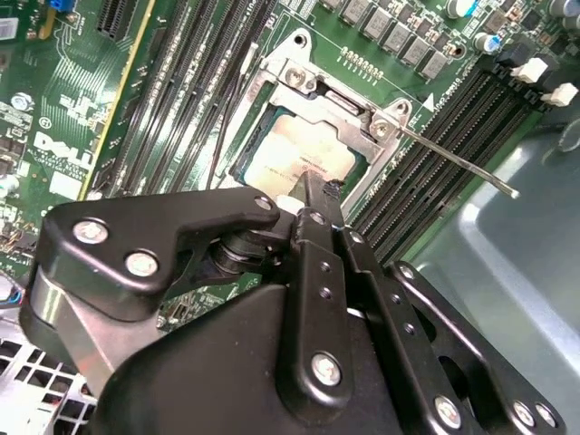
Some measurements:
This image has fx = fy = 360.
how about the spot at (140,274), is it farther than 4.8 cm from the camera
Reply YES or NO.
YES.

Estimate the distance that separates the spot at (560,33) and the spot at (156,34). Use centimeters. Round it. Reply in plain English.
Straight-line distance, the spot at (560,33) to the spot at (156,34): 17 cm.

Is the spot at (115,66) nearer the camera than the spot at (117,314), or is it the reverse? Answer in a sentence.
Of the spot at (115,66) and the spot at (117,314), nearest the camera position is the spot at (117,314).

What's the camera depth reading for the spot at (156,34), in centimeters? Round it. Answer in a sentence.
The camera sees the spot at (156,34) at a depth of 13 cm.

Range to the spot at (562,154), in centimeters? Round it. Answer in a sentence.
The camera sees the spot at (562,154) at a depth of 16 cm.

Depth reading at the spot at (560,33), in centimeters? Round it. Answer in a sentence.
Measured from the camera, the spot at (560,33) is 15 cm away.

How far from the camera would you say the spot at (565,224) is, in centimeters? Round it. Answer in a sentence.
The distance between the camera and the spot at (565,224) comes out to 15 cm.

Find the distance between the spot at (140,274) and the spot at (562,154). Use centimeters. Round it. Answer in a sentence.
The spot at (562,154) lies at a distance from the spot at (140,274) of about 18 cm.

